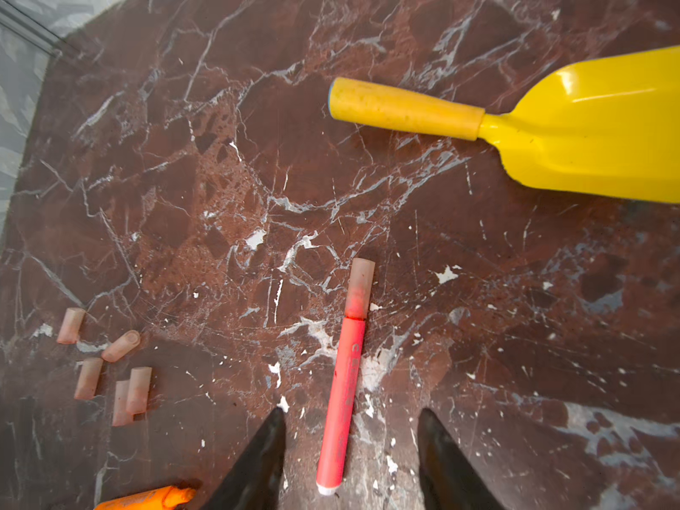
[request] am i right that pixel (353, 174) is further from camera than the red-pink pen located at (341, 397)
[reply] Yes
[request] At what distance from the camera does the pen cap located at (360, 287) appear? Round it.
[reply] 19 centimeters
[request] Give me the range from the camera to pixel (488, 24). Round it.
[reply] 19 centimeters
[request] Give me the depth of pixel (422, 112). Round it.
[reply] 18 centimeters
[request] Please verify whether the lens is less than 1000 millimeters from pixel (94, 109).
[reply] Yes
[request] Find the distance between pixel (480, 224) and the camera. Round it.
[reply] 17 centimeters
